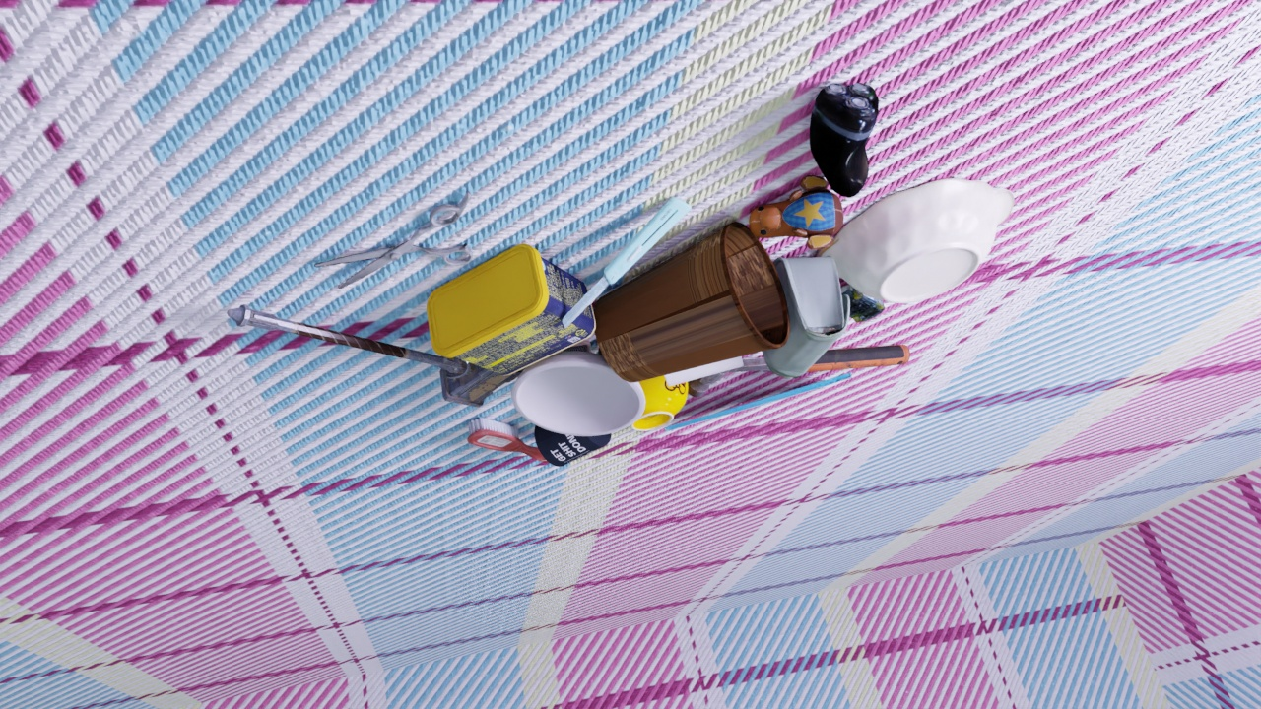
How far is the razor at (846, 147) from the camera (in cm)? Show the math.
Opposite edges: (859, 82), (841, 196)
True size across the line of sight ≈ 10.1 cm
Apparent size = √((859 - 841)² + (196 - 82)²) = 115 px
Focal length ≈ 900 px
Distance from the camera = focal length · true size / apparent size = 900 · 10.1 / 115 = 79.0 cm
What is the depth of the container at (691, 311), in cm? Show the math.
Opposite edges: (595, 332), (782, 287)
True size across the line of sight ≈ 19.8 cm
Apparent size = √((782 - 595)² + (332 - 287)²) = 192 px
Distance from the camera = focal length · true size / apparent size = 900 · 19.8 / 192 = 92.8 cm
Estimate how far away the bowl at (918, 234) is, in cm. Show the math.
Opposite edges: (855, 289), (1004, 189)
True size across the line of sight ≈ 19.5 cm
Apparent size = √((1004 - 855)² + (289 - 189)²) = 179 px
Distance from the camera = focal length · true size / apparent size = 900 · 19.5 / 179 = 98.0 cm
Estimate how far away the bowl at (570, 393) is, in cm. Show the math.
Opposite edges: (511, 395), (644, 396)
True size across the line of sight ≈ 14.9 cm
Apparent size = √((644 - 511)² + (396 - 395)²) = 133 px
Distance from the camera = focal length · true size / apparent size = 900 · 14.9 / 133 = 100.8 cm
